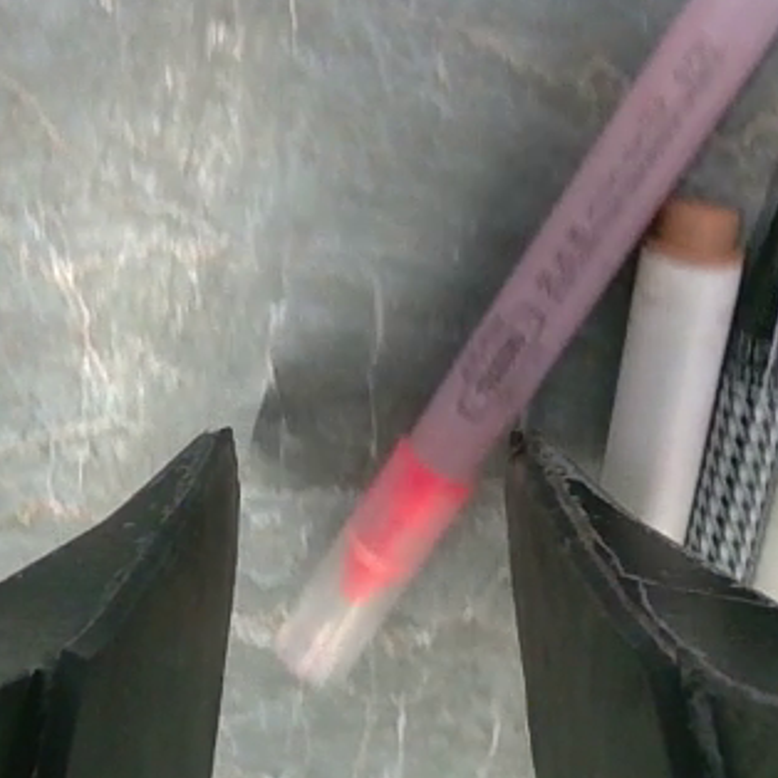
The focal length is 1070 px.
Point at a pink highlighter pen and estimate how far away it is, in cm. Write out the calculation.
Location: (742, 1)
Edge pixels: (508, 282), (576, 328)
Span in the image = √((576 - 508)² + (328 - 282)²) = 82 px
Physical span ≈ 1.1 cm
Depth = focal length · physical span / span in the image = 1070 · 1.1 / 82 = 14.4 cm
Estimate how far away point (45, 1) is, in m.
0.149
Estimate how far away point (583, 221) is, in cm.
14.1
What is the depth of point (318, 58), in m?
0.146
